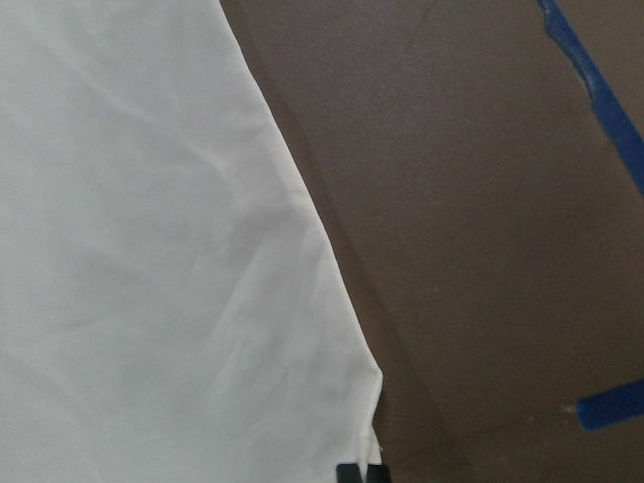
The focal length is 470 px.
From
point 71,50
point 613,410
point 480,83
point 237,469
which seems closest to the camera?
point 613,410

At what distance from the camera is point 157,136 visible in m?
0.221

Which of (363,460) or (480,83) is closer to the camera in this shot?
(363,460)

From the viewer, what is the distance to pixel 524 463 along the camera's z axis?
0.155 metres

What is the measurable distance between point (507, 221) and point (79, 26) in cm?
24.2

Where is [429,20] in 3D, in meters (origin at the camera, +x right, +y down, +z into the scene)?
(0.047, -0.098, 0.207)

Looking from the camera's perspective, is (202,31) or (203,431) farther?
(202,31)

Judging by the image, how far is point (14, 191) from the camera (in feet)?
0.758

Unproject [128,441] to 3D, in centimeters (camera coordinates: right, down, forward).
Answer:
(-7.8, 8.0, 18.5)

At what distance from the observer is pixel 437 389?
0.546 feet

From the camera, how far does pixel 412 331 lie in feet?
0.570

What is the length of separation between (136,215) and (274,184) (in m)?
0.066

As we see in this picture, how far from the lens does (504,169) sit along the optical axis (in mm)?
182

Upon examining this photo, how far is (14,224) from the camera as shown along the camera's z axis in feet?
0.741

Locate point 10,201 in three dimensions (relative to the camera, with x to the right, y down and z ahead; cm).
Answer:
(-15.5, -1.9, 23.0)

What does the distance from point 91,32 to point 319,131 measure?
0.477 ft

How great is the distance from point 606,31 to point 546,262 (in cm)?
10.0

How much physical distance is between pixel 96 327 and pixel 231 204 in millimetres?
79

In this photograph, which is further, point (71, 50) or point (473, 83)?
point (71, 50)

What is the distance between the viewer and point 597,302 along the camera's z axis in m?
0.163

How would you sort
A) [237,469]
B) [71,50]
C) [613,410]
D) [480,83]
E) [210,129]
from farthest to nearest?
[71,50] > [210,129] > [480,83] > [237,469] > [613,410]

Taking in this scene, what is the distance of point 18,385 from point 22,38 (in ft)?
0.621

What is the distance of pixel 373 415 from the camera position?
16.9cm
